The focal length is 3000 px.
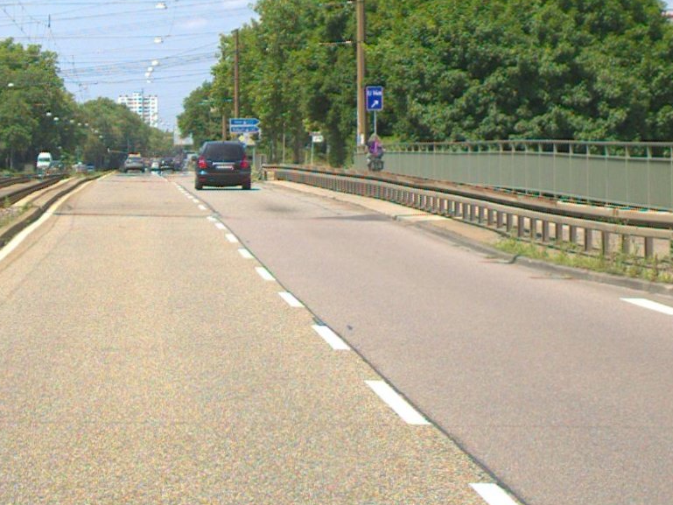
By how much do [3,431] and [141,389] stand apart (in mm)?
2723

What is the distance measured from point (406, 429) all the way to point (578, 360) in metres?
5.19

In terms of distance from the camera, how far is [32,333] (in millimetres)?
23338

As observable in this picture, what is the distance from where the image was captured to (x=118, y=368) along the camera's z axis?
19.5 metres

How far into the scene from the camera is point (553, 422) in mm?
16581

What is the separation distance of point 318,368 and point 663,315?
26.3ft

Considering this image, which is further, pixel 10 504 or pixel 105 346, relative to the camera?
pixel 105 346

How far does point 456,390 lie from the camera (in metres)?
18.5

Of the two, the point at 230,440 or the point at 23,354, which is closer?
the point at 230,440

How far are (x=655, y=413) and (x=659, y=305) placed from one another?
11.8m

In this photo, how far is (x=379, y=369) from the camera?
1989cm

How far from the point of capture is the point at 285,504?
490 inches

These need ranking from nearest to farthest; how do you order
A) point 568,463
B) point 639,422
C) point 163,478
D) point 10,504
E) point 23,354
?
point 10,504, point 163,478, point 568,463, point 639,422, point 23,354

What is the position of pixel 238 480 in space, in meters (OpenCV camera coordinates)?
(-0.43, 1.00, 13.20)

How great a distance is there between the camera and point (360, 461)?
1419 centimetres

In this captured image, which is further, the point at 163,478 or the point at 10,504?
the point at 163,478

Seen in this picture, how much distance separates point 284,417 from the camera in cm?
1657

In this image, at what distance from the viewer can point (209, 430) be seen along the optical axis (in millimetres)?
15600

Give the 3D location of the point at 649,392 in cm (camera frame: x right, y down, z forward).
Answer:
(191, 85, 1854)

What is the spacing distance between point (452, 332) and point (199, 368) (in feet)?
16.7

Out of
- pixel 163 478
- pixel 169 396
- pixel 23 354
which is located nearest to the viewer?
pixel 163 478

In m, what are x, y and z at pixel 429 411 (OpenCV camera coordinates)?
(0.52, 0.89, 17.01)

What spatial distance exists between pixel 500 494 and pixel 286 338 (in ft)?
33.2
